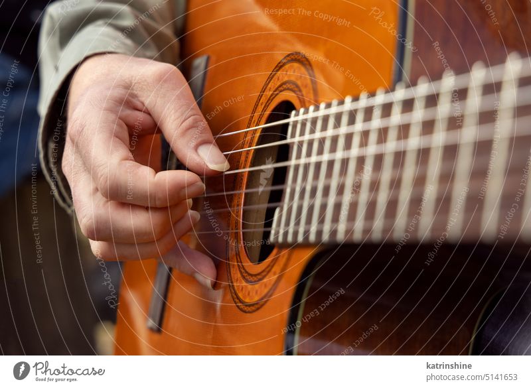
Q: Compare the sound hole with the fret wire at pixel (x=502, y=146): which one is closer to the camera?
A: The fret wire, it seems.
Q: What is the true length of the fret wire at pixel (x=502, y=146), not its size in pixels? Give it in centimeters.
A: around 6.5 cm
Q: How much does the sound hole measure along its longest side? Give it in centimeters.
A: 7.3 cm.
